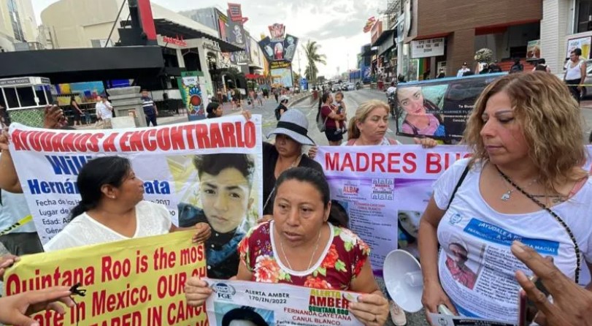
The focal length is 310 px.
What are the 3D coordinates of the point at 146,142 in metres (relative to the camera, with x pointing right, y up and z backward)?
(-1.24, 0.17, -2.54)

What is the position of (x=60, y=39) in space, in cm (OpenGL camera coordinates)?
(-2808, 1465, -3650)

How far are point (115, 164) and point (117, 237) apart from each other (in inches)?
17.7

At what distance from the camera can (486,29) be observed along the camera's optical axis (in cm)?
2156

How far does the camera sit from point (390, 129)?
10.5 m

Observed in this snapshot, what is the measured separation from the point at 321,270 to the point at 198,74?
14.7 m

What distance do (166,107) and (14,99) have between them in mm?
12558

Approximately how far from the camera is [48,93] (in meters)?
16.5

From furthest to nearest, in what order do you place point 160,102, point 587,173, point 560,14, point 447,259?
point 160,102 → point 560,14 → point 447,259 → point 587,173

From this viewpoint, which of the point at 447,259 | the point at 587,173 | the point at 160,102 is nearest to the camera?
the point at 587,173

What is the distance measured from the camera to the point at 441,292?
1.52 meters

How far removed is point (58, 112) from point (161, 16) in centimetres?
2815

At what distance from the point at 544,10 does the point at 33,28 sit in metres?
49.6

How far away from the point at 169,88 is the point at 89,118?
7.59 meters

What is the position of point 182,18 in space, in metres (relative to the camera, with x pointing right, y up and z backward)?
(-11.63, 14.82, -31.52)

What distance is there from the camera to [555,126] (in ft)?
3.93

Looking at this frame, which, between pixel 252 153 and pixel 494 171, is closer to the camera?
pixel 494 171

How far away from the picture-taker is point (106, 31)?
3494 cm

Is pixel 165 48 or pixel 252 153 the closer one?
pixel 252 153

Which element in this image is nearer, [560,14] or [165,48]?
[560,14]

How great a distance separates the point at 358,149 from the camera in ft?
8.84

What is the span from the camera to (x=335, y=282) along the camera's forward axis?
1494 mm

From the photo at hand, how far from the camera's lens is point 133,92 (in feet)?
26.7
